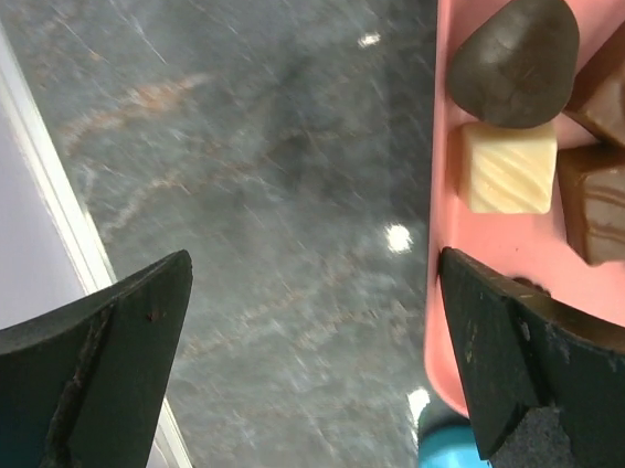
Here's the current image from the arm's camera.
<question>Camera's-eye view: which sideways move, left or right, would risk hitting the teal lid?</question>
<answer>right</answer>
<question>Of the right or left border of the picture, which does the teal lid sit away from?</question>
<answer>left</answer>
